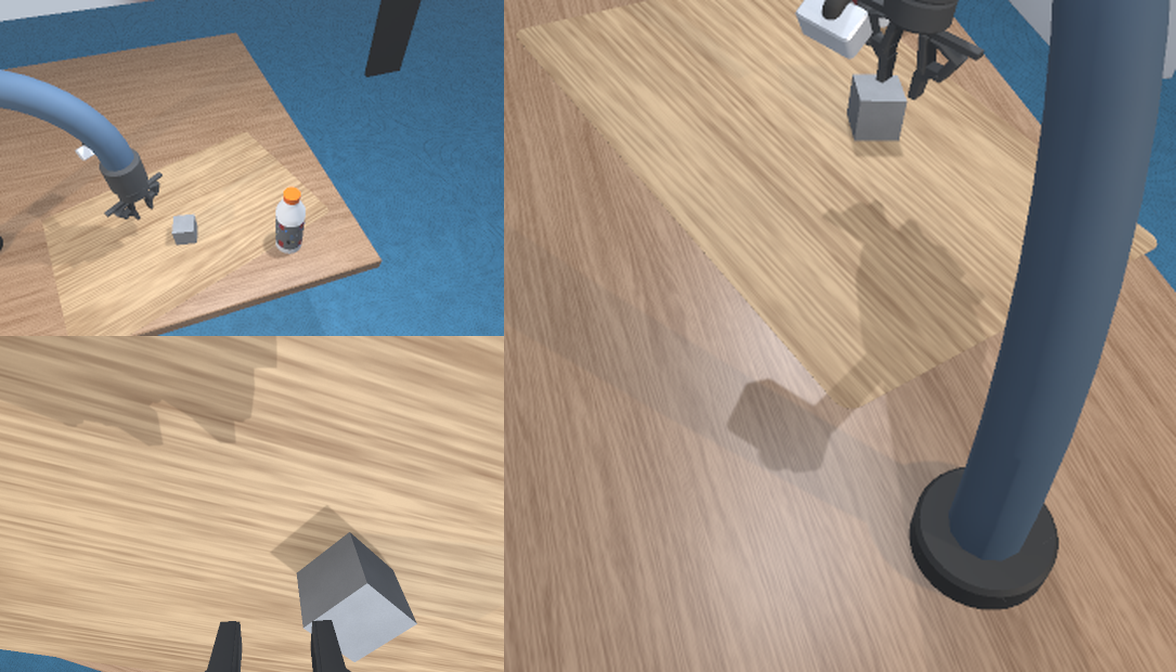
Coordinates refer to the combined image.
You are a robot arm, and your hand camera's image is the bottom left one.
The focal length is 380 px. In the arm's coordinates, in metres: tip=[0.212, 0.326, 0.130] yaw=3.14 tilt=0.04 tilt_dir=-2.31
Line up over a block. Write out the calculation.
Block: pixel (354, 598)
Where the gripper would land: (270, 504)
Error right in the image ≈ 0.040 m
Error up in the image ≈ -0.030 m
Image right, in the arm's axes = (cos(yaw), sin(yaw)) = (cos(3.14), sin(3.14)) = (-1.000, 0.002)
Image up, in the arm's axes = (-sin(yaw), cos(yaw)) = (-0.002, -1.000)
Move = error right × image right + error up × image up = 0.040 × (-1.000, 0.002) + (-0.030) × (-0.002, -1.000) = (-0.040, 0.030) m
Target = tip + move = (0.212, 0.326) + (-0.040, 0.030) = (0.172, 0.356) m
Length of the move = √((-0.040)² + 0.030²) = 0.050 m
Lined up before the move (within 0.02 m)? 0.050 ≥ 0.02, so no
